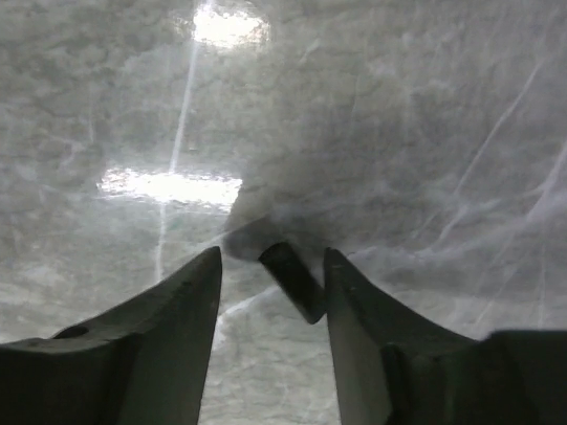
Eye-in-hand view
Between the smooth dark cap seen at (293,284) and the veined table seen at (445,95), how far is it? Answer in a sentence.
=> The vector from the veined table seen at (445,95) to the smooth dark cap seen at (293,284) has a length of 8.1 cm.
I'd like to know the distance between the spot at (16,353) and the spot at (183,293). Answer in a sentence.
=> A string stretched from the spot at (16,353) to the spot at (183,293) would measure 5.8 cm.
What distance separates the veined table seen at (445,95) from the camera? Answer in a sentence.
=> From the lens, the veined table seen at (445,95) is about 12.0 cm away.
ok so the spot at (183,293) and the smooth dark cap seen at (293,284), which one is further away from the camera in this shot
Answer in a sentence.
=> Of the spot at (183,293) and the smooth dark cap seen at (293,284), the more distant from the viewpoint is the smooth dark cap seen at (293,284).
